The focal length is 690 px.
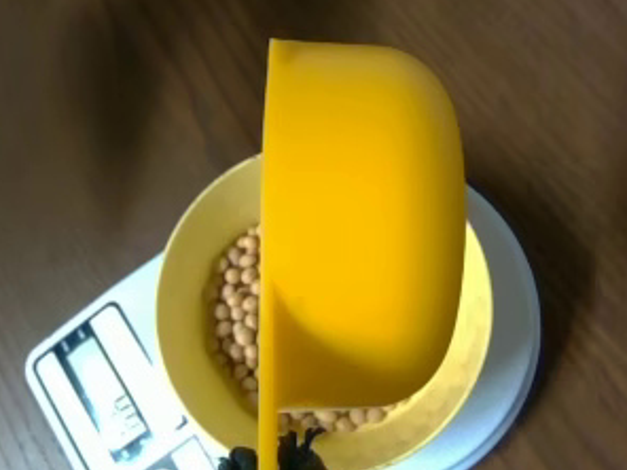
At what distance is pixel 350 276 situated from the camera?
3.61 inches

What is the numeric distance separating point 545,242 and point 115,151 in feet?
0.697

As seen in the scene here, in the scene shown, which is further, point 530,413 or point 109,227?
point 109,227

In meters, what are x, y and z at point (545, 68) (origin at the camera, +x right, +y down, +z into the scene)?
(0.107, -0.077, 0.335)

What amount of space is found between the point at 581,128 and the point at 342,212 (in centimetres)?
26.5

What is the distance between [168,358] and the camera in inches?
9.58

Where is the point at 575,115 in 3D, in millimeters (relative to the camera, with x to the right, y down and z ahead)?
(118, -54, 328)

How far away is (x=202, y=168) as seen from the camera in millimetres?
340

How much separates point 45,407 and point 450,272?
270mm

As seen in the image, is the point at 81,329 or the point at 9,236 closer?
the point at 81,329

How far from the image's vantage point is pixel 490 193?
12.77 inches

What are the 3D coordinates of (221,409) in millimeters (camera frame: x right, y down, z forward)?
(-35, 65, 252)

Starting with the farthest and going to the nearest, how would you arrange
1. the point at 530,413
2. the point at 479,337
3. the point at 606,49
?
the point at 606,49
the point at 530,413
the point at 479,337

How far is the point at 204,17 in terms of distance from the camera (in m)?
0.362

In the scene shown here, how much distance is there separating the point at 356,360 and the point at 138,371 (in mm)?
230

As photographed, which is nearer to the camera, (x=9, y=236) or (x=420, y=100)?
(x=420, y=100)

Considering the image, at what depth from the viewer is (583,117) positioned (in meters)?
0.327

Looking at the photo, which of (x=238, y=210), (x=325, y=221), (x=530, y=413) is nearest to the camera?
(x=325, y=221)

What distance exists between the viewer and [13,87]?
0.370 meters

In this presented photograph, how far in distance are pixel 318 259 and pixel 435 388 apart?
16.8 cm

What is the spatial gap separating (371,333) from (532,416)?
23.3 centimetres

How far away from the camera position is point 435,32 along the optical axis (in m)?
0.345

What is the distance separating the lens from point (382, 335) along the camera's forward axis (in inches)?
3.71
